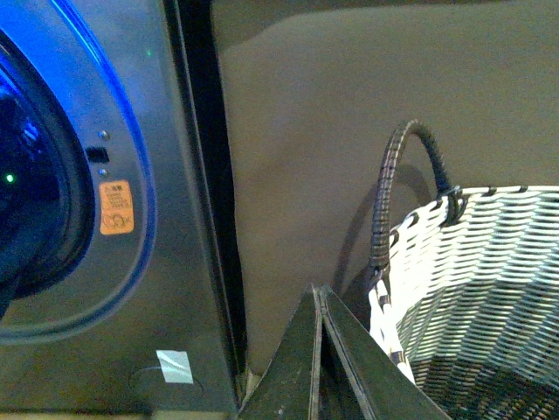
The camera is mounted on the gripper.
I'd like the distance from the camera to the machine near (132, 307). 16.5 inches
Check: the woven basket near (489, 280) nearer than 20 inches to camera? yes
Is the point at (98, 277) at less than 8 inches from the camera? no
